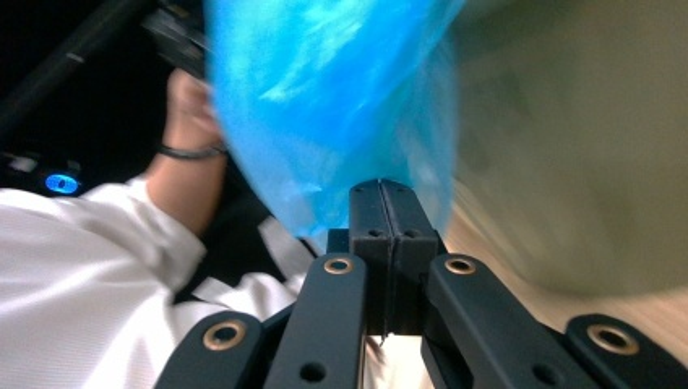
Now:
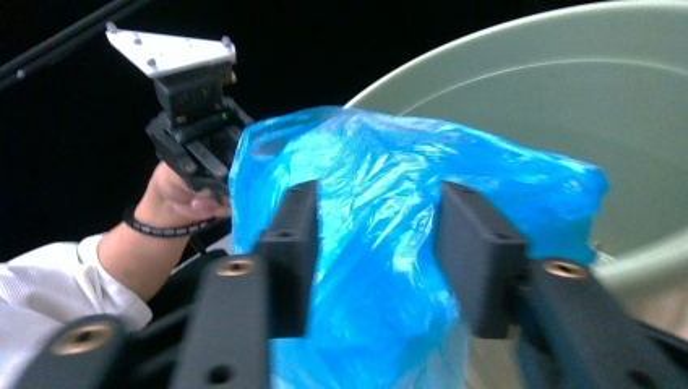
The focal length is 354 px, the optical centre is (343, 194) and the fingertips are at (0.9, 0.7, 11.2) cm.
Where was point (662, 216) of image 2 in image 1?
out of view
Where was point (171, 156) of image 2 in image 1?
[178, 49]
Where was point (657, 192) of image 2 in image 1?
out of view
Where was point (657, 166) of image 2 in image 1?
out of view
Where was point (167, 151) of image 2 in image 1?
[174, 44]
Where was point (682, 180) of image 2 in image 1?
out of view
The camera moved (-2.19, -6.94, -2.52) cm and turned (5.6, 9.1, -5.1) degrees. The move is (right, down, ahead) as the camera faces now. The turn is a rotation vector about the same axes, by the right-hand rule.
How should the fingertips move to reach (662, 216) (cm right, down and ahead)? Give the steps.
Match in image 1: out of view, so can't triangulate
Depth ≈ 20.2 cm
Right of the camera ≈ 18.4 cm
Down from the camera ≈ 1.3 cm
Offset = (right, down, depth) - fingertips = (18.4, 1.3, 20.2) - (0.9, 0.7, 11.2) = (17.5, 0.6, 9.0) cm
Would closing now pinch that exact spot? no
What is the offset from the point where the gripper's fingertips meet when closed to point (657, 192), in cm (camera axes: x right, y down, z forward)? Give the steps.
Match in image 1: out of view, so can't triangulate
Depth ≈ 20.1 cm
Right of the camera ≈ 18.1 cm
Down from the camera ≈ -0.1 cm
Offset = (right, down, depth) - fingertips = (18.1, -0.1, 20.1) - (0.9, 0.7, 11.2) = (17.2, -0.8, 8.9) cm
Would closing now pinch that exact spot? no
